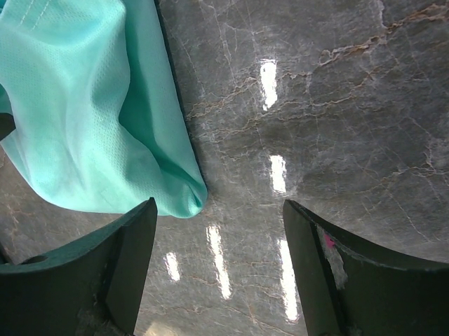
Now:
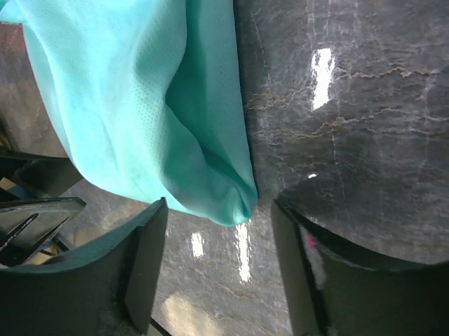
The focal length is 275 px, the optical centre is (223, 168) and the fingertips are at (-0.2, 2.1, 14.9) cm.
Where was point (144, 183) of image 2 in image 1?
[109, 194]
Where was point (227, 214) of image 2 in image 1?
[183, 208]
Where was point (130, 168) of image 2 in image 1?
[95, 183]
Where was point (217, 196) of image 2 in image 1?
[173, 194]
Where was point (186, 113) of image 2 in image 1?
[138, 129]
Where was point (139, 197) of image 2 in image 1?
[107, 208]
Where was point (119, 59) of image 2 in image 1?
[77, 92]
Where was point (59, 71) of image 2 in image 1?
[24, 109]
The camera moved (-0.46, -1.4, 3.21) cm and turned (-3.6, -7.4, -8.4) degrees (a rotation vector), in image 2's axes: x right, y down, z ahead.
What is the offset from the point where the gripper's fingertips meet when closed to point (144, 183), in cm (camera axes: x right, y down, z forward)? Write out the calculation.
Match in image 1: (109, 194)
Lens distortion: small
Corrected for the turn = (109, 194) rotated by (3.6, 7.4, 8.4) degrees = (148, 162)
Parallax in y = 162 - 183 = -21 px
Pixels from centre = 162 - 168 = -6 px
Depth = (focal length * move down - pixels from centre * move ahead) / parallax = (275 * (-1.4) - (-6) * 3.21) / (-21) = (-385 - (-19.26)) / (-21) = -365.74 / (-21) = 17.4 cm
Right of the camera = (x - centre x) * depth / focal length = (144 - 223) * 17.4 / 275 = -5.0 cm
Down from the camera = (y - centre y) * depth / focal length = (183 - 168) * 17.4 / 275 = 0.9 cm
Offset = (right, down, depth) - fingertips = (-5.0, 0.9, 17.4) - (-0.2, 2.1, 14.9) = (-4.8, -1.2, 2.5) cm
If I closed now, would that point be between the fingertips? no
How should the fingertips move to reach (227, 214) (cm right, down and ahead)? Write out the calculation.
Match in image 1: (183, 208)
Lens distortion: small
Corrected for the turn = (183, 208) rotated by (3.6, 7.4, 8.4) degrees = (215, 187)
Parallax in y = 187 - 214 = -27 px
Pixels from centre = 187 - 168 = 19 px
Depth = (focal length * move down - pixels from centre * move ahead) / parallax = (275 * (-1.4) - 19 * 3.21) / (-27) = (-385 - 60.99) / (-27) = -445.99 / (-27) = 16.5 cm
Right of the camera = (x - centre x) * depth / focal length = (227 - 223) * 16.5 / 275 = 0.2 cm
Down from the camera = (y - centre y) * depth / focal length = (214 - 168) * 16.5 / 275 = 2.8 cm
Offset = (right, down, depth) - fingertips = (0.2, 2.8, 16.5) - (-0.2, 2.1, 14.9) = (0.4, 0.7, 1.6) cm
If I closed now, would that point be between the fingertips? maybe
